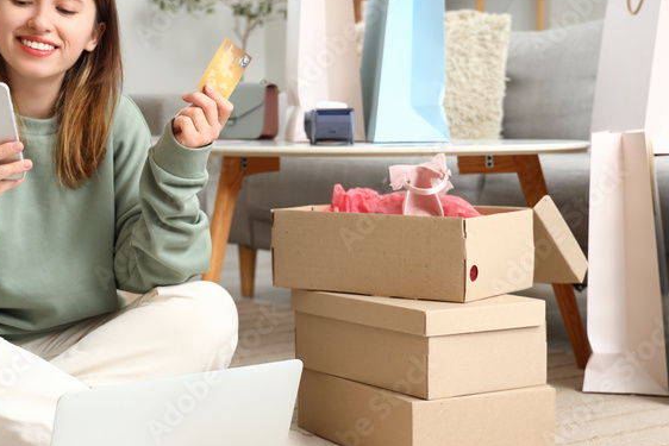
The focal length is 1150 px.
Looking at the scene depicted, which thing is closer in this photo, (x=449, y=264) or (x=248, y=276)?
(x=449, y=264)

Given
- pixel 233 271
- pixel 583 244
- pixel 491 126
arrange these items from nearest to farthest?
1. pixel 583 244
2. pixel 491 126
3. pixel 233 271

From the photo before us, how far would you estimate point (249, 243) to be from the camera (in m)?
3.07

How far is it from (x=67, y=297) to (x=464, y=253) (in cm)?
52

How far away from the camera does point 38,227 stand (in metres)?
1.46

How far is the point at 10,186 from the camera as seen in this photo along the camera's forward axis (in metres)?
1.19

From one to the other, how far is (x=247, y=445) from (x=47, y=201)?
470 mm

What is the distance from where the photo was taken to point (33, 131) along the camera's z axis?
1.46m

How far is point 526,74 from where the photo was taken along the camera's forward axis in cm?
302

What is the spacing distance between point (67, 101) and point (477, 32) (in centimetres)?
170

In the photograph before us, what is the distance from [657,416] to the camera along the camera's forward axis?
1767 mm

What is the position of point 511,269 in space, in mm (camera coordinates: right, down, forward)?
(240, 63, 1578)

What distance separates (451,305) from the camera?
4.90 feet

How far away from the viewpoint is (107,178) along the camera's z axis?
1.50m

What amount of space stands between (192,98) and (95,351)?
36 cm

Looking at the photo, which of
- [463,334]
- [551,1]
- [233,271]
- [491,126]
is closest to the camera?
[463,334]

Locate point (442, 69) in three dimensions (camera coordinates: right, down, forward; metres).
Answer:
(0.20, -0.29, 2.15)

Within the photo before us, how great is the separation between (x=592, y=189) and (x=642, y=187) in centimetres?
8

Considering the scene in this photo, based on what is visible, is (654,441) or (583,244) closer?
(654,441)

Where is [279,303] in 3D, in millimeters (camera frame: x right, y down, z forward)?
(-141, 206, 2924)

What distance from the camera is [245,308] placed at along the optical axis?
9.28 feet

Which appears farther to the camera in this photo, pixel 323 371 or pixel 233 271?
pixel 233 271

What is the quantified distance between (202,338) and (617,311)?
79 centimetres
